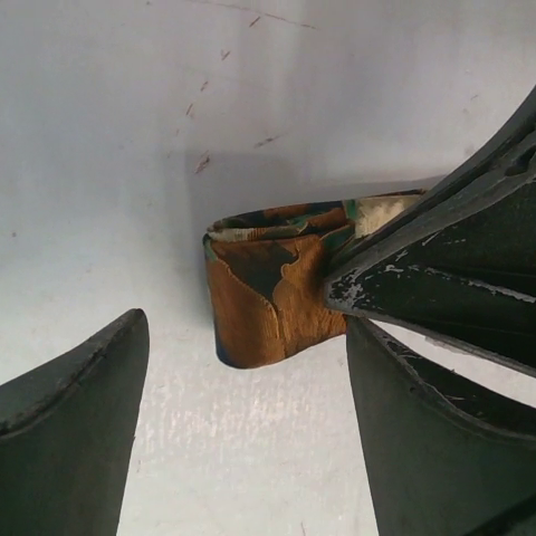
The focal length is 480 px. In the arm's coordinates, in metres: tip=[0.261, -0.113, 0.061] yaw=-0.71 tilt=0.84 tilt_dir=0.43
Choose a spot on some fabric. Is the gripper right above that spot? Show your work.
Fabric: at (273, 246)
Going straight down, the gripper lands at: (216, 310)
Gap right in the image: about 0.017 m
Gap up in the image: about 0.023 m
Image right, in the arm's axes = (cos(yaw), sin(yaw)) = (cos(-0.71), sin(-0.71)) = (0.758, -0.652)
Image up, in the arm's axes = (-sin(yaw), cos(yaw)) = (0.652, 0.758)
Move = gap right * image right + gap up * image up = 0.017 * (0.758, -0.652) + 0.023 * (0.652, 0.758) = (0.028, 0.006) m
Goal = tip + move = (0.261, -0.113) + (0.028, 0.006) = (0.289, -0.107) m
Length of the move = sqrt(0.028^2 + 0.006^2) = 0.029 m
Lined up (within 0.02 m)? 0.029 >= 0.02, so no
